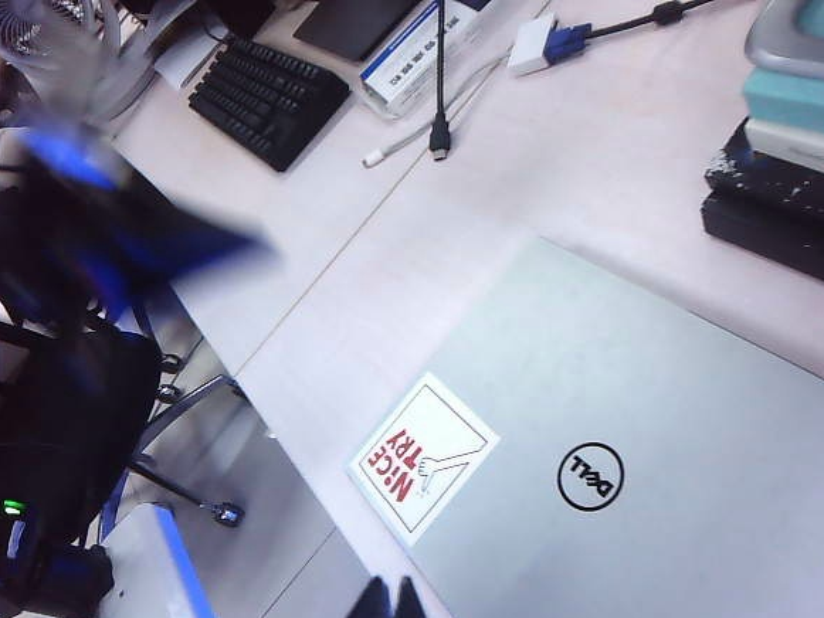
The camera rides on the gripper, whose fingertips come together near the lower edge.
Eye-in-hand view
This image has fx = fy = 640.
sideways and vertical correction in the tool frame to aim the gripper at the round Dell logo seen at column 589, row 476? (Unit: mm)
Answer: right by 81 millimetres and down by 185 millimetres
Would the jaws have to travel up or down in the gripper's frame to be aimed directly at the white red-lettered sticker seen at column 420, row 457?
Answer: down
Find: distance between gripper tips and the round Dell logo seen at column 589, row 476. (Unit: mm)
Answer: approx. 298 millimetres
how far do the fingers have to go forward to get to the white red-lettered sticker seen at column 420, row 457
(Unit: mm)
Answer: approx. 281 millimetres
